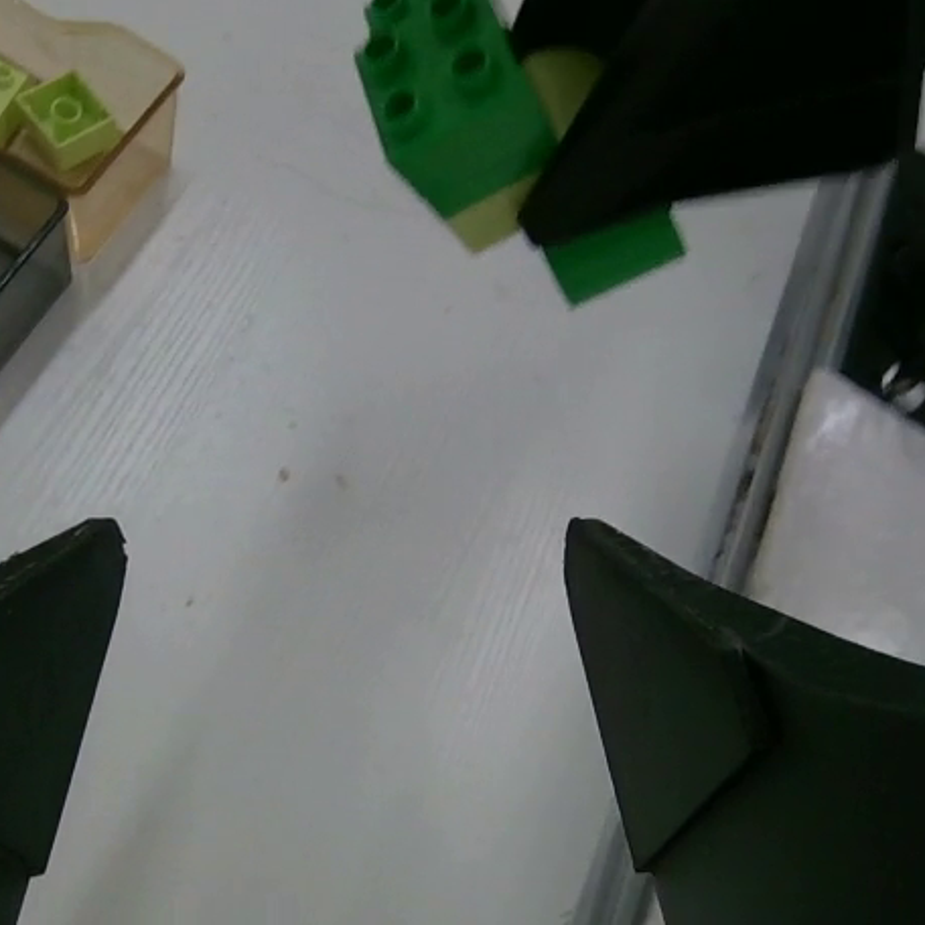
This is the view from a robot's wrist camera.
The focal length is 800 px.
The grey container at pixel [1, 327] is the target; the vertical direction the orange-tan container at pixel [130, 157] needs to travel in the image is down.
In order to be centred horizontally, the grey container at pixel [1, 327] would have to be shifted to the right.
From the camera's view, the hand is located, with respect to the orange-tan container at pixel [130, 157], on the right.
